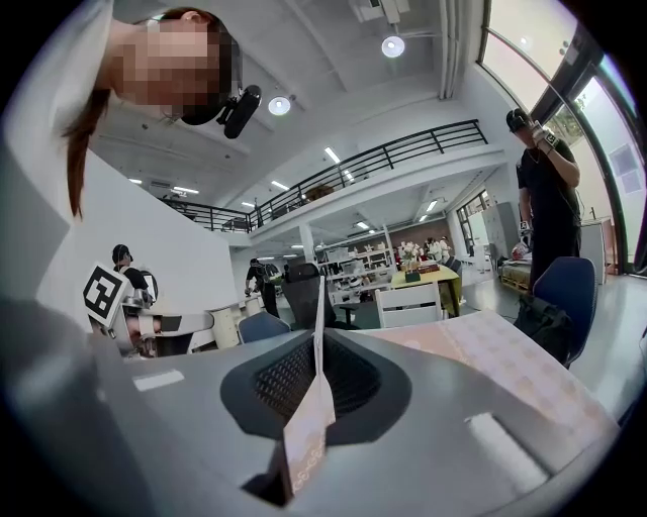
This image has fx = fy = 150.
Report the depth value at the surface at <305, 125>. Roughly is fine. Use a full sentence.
Looking through the camera, the surface at <305, 125> is about 402 cm away.

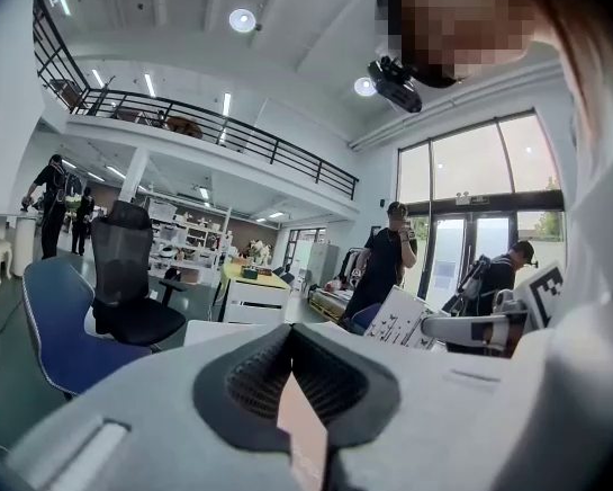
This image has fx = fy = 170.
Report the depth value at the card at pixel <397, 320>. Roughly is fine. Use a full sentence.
Looking through the camera, the card at pixel <397, 320> is about 22 cm away.

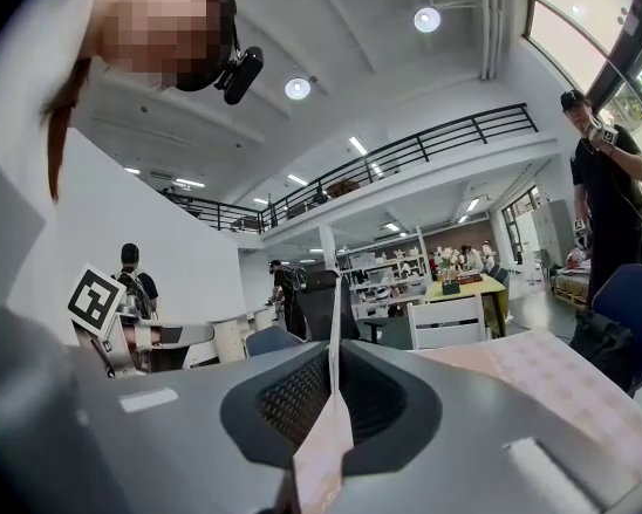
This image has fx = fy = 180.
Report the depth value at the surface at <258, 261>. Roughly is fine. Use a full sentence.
Looking through the camera, the surface at <258, 261> is about 642 cm away.

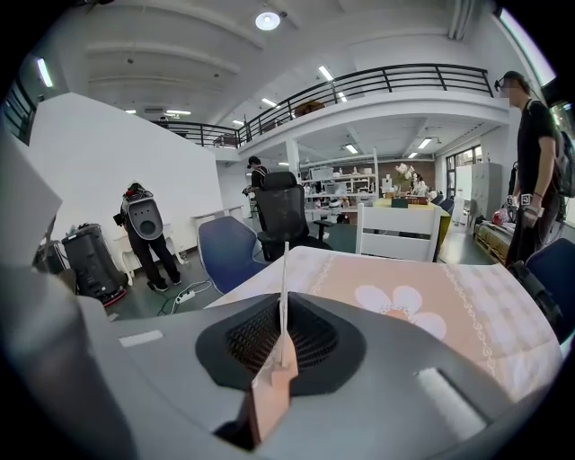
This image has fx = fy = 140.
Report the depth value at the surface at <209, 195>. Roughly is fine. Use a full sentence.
Looking through the camera, the surface at <209, 195> is about 274 cm away.

